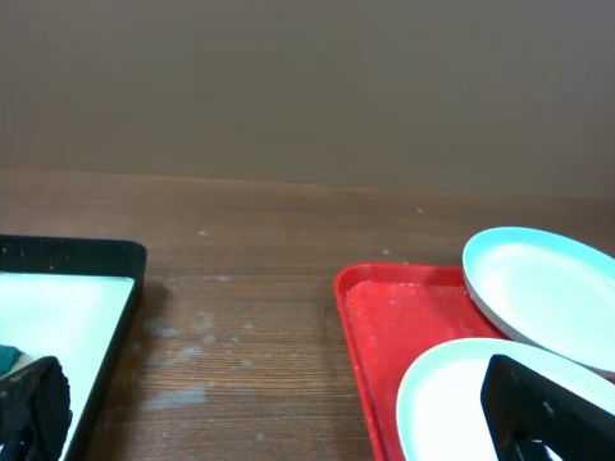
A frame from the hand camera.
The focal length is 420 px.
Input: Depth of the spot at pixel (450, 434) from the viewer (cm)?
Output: Depth: 28.0 cm.
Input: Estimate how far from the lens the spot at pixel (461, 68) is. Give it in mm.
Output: The camera is 563 mm from the spot at pixel (461, 68).
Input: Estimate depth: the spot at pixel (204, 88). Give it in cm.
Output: Around 54.0 cm.
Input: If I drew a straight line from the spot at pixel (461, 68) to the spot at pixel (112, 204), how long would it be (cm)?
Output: My estimate is 48.4 cm.
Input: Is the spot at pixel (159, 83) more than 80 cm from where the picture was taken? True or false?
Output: false
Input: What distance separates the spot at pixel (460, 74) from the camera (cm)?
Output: It's 56.8 cm away.
